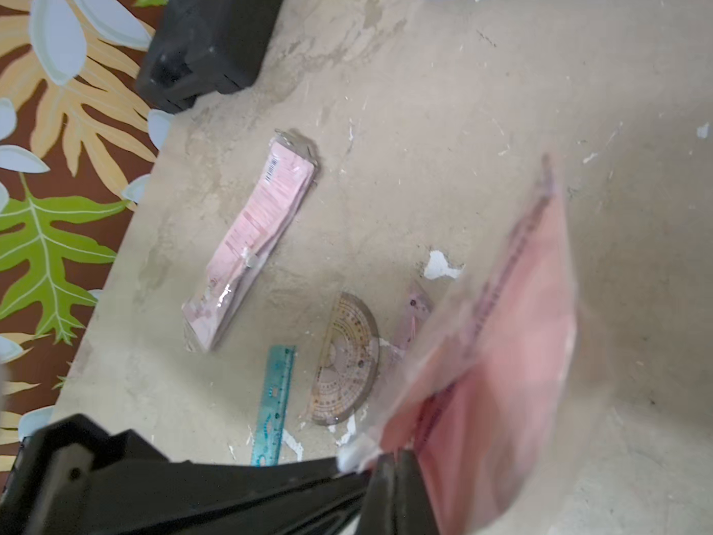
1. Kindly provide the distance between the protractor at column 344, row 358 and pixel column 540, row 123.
Roughly 0.214 meters in a straight line.
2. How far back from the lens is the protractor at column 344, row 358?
Maybe 0.271 meters.
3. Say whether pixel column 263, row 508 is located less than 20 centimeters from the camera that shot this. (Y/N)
Y.
